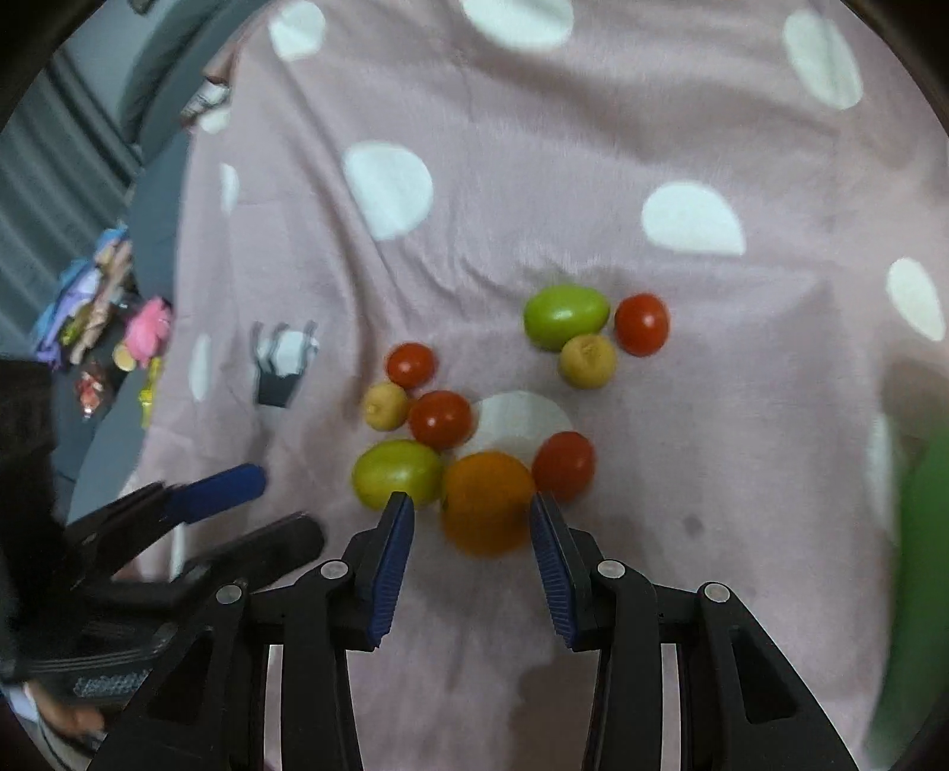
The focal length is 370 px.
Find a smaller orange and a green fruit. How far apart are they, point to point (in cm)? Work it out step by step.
Smaller orange: pixel (489, 488), depth ≈ 10.7 cm
Green fruit: pixel (564, 311), depth ≈ 16.2 cm
Difference in the image plane ≈ 7.8 cm
Depth difference = 16.2 − 10.7 = 5.5 cm
Straight-line distance = √(difference in the image plane² + depth difference²) = √(7.8² + 5.5²) = 9.5 cm
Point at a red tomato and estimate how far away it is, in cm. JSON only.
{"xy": [564, 461], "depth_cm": 13.1}
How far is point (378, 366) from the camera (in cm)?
21.2
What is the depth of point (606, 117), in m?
0.154
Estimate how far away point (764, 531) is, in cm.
9.3
